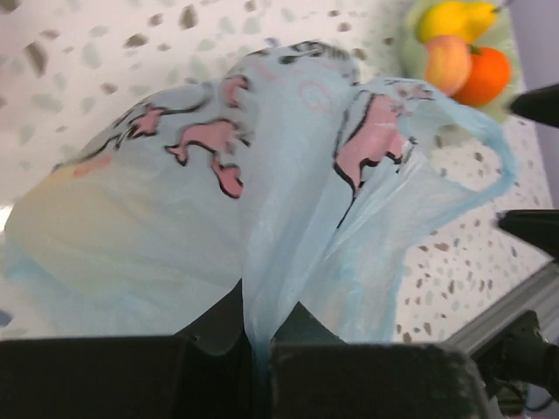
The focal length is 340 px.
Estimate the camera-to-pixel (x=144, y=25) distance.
Roughly 0.305 m.
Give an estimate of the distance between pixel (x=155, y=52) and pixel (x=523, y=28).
Roughly 0.693 m.
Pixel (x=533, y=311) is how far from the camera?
Roughly 0.573 m.
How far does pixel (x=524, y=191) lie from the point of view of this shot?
Roughly 0.602 m.
